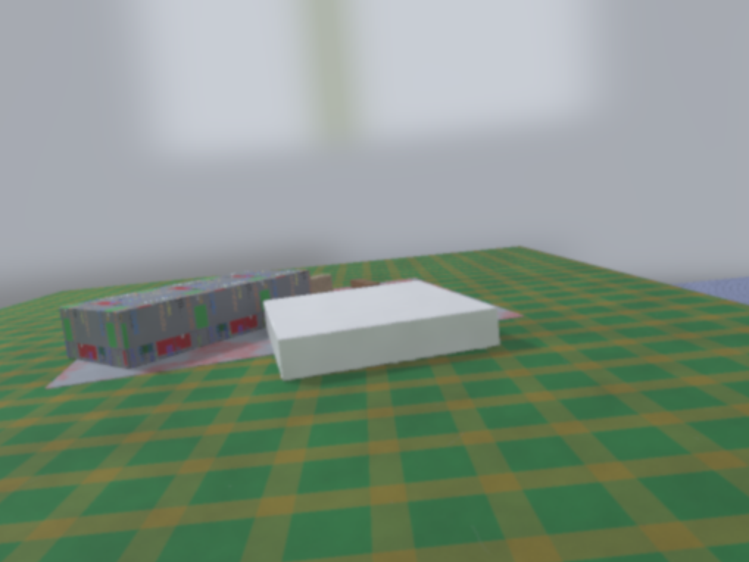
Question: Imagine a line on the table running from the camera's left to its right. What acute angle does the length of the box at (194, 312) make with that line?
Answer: 53 degrees

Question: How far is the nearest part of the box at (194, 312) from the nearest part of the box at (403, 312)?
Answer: 1 centimetre

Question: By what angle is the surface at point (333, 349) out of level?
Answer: 90 degrees

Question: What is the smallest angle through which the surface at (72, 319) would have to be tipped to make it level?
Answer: 90 degrees

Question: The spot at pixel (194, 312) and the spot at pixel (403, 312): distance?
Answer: 19 centimetres

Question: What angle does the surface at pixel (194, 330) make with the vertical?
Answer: 0 degrees

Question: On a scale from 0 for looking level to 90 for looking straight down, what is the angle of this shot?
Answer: 8 degrees

